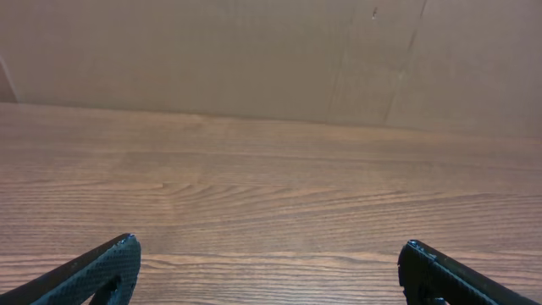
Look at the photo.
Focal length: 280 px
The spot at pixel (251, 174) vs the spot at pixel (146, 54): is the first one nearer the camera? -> Yes
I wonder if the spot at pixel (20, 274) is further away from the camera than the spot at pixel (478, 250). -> No
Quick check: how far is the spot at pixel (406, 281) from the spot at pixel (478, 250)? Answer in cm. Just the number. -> 34.2
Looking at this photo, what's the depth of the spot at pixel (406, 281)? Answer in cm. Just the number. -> 9.2
